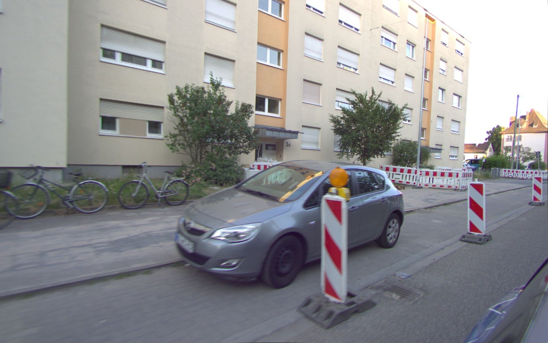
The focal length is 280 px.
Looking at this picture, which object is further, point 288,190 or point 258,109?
point 258,109

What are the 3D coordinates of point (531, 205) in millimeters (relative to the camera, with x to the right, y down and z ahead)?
(10455, 1420, 11334)

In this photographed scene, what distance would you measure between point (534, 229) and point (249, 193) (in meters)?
7.43

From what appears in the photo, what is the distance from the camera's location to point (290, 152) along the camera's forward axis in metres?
17.0

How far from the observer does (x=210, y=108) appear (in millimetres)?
11860

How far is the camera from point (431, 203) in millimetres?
10285

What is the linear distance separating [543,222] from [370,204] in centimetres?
664

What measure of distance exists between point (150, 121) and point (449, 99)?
97.3 feet

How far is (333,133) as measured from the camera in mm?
19104

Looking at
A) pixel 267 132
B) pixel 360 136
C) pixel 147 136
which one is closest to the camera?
pixel 147 136

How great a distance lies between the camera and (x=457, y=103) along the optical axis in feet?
103

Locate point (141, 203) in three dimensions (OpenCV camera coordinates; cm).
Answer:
(-328, 86, 726)

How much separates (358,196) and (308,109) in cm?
1387

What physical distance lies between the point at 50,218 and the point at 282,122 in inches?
502

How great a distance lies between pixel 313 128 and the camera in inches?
716

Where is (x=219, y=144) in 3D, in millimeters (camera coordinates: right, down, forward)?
(-2214, -982, 12347)

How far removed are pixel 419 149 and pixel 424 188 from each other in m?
7.35

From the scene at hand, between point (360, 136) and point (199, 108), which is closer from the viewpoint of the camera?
point (199, 108)

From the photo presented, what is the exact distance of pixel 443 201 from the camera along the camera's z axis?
35.2ft

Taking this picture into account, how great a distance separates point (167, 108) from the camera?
41.2 feet

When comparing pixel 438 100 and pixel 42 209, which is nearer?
pixel 42 209

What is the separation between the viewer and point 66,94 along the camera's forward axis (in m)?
8.87

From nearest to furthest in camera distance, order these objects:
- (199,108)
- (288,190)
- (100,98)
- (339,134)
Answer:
(288,190) < (199,108) < (100,98) < (339,134)
